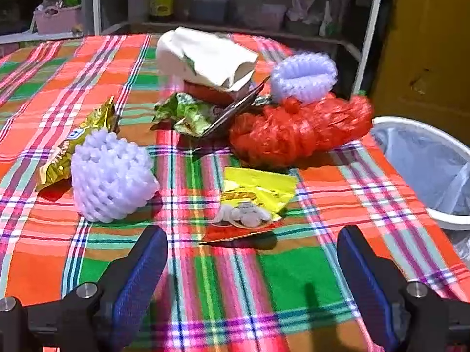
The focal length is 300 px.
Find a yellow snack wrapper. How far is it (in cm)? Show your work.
Position in the image: (253, 199)
Opposite edges: (220, 200), (279, 220)
Apparent size = √((279 - 220)² + (220 - 200)²) = 62 px
Physical size ≈ 3.8 cm
Distance from the camera = focal length × physical size / apparent size = 300 × 3.8 / 62 = 18.4 cm
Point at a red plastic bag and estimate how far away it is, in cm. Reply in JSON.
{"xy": [291, 131], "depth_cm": 23.2}
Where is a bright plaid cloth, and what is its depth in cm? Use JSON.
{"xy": [253, 336], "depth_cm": 13.1}
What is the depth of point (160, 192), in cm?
21.4
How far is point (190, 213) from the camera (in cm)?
20.2
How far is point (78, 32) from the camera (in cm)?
92.2
